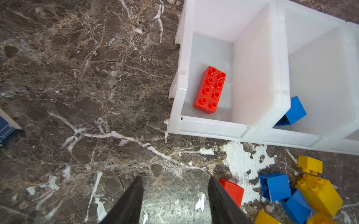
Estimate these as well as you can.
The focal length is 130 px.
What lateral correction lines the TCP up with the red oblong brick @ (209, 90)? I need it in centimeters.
6 centimeters right.
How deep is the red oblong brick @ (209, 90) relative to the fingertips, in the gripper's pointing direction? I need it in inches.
I'd say 5 inches.
